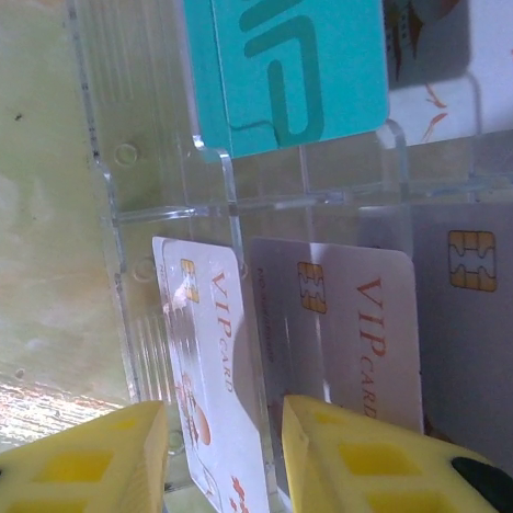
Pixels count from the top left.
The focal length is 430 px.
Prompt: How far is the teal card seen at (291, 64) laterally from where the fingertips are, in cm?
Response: 1.3 cm to the right

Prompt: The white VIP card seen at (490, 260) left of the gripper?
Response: no

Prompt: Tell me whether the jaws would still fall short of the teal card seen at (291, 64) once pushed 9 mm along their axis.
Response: yes

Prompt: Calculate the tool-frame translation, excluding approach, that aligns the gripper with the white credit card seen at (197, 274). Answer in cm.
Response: 0.7 cm to the left, 2.1 cm up

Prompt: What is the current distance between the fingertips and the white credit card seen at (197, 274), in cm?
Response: 3.5 cm

